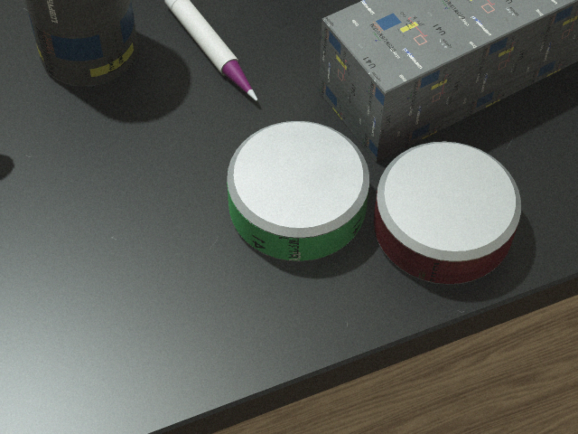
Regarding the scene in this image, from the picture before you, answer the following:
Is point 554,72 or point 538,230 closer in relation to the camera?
point 538,230

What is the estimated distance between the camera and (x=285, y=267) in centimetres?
66.4

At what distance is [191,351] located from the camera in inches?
24.91

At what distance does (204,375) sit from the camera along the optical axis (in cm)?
62.4

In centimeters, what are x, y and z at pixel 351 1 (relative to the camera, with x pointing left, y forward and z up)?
(-4.4, 78.4, 15.2)

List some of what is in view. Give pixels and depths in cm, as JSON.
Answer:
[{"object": "can", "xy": [446, 212], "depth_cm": 64.4}]

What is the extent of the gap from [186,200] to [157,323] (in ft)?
0.285

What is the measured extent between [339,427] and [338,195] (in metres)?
0.891

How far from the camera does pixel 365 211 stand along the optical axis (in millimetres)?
669

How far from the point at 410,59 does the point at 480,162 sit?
0.245ft

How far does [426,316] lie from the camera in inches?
25.45

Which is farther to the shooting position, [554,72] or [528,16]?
[554,72]

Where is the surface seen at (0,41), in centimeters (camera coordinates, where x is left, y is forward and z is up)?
(19.8, 76.0, 12.0)

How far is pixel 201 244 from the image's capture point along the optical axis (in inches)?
26.46

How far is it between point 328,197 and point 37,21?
216 millimetres

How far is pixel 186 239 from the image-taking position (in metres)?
0.674

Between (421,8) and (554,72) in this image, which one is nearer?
(421,8)

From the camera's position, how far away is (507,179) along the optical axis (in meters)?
0.658
